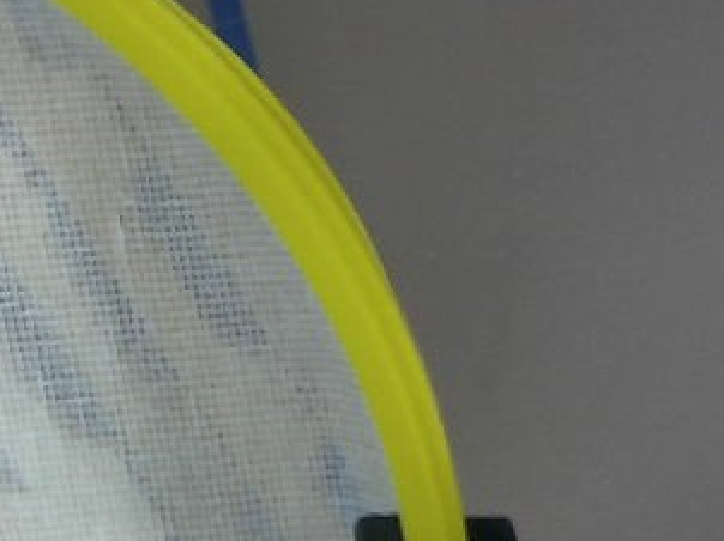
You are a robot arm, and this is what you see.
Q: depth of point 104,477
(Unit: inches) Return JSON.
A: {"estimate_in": 6.8}
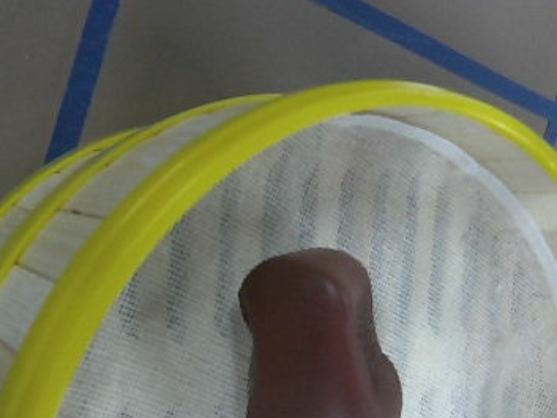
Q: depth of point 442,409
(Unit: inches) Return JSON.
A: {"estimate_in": 10.0}
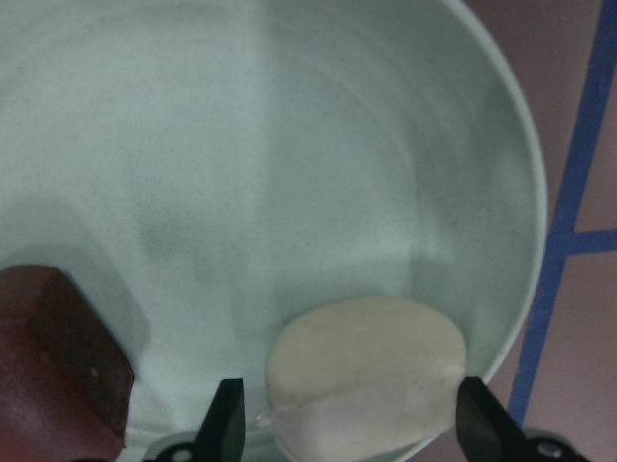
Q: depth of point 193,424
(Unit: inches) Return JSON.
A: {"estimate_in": 7.0}
